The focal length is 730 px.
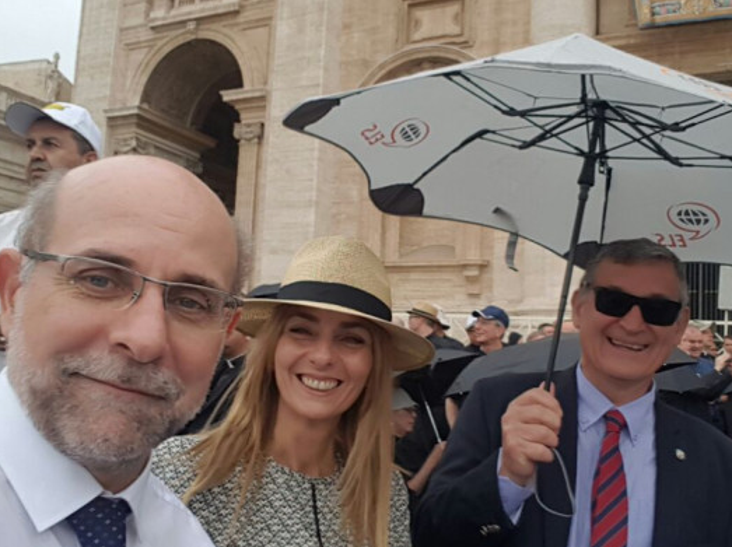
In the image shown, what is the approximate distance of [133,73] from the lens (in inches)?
841

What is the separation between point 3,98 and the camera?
1054 inches

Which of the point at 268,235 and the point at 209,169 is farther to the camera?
the point at 209,169

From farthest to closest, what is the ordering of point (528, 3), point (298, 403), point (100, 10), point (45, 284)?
point (100, 10), point (528, 3), point (298, 403), point (45, 284)

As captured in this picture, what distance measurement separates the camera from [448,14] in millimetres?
17029

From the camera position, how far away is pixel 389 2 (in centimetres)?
1782

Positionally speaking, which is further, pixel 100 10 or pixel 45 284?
pixel 100 10

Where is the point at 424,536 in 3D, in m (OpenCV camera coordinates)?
(0.17, 0.77, 2.15)

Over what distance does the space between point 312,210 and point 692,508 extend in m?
15.1

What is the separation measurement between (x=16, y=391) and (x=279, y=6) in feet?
59.8

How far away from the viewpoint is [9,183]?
25962mm

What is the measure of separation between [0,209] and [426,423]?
83.4 feet

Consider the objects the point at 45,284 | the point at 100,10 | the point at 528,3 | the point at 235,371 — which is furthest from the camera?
the point at 100,10

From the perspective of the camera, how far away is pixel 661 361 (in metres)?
2.19

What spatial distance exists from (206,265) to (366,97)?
5.22 ft

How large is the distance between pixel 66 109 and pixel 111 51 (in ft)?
65.8

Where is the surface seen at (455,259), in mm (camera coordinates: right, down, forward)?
(1981, -307, 16108)

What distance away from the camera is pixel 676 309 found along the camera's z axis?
2206 millimetres

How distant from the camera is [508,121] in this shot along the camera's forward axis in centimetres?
283

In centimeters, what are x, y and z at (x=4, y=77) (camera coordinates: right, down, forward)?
(-1947, -1058, 4051)

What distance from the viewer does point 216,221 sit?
1.39 meters

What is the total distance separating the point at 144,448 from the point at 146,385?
10 cm
